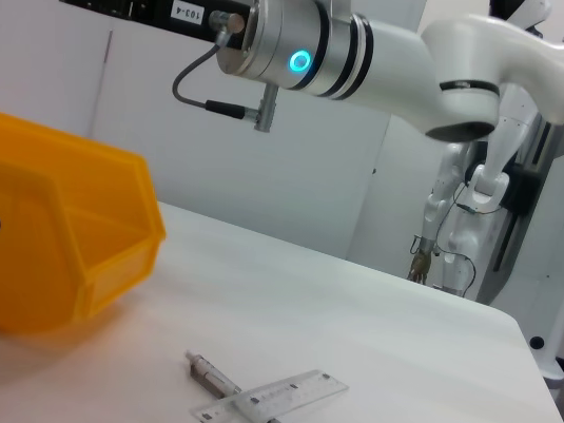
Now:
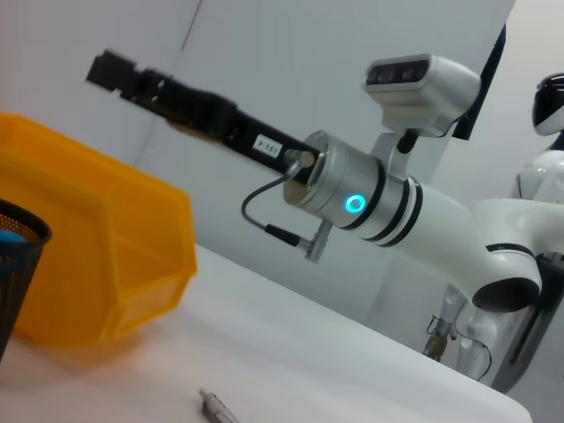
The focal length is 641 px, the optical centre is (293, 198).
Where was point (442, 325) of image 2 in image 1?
[424, 243]
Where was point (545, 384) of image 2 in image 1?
[529, 286]
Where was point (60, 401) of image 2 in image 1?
[41, 389]
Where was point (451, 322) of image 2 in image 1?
[433, 239]
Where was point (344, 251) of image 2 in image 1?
[316, 189]
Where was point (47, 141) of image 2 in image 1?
out of view
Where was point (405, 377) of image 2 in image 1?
[391, 305]
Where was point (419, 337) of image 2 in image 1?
[403, 258]
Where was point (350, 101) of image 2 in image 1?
hidden
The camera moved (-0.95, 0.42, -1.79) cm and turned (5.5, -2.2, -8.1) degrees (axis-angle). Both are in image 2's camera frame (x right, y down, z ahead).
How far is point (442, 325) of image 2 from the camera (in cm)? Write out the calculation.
Same point in image 1: (424, 243)
Lens distortion: small
Corrected for the turn = (424, 243) rotated by (-5.5, 2.2, 8.1) degrees = (439, 326)
Parallax in x = 439 - 442 = -3 px, too small to triangulate
Depth ~ 238.4 cm
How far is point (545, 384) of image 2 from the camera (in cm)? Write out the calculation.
Same point in image 1: (529, 286)
Lens distortion: small
Corrected for the turn = (529, 286) rotated by (-5.5, 2.2, 8.1) degrees = (543, 387)
Parallax in y = 387 - 384 = 3 px, too small to triangulate
Depth ~ 195.5 cm
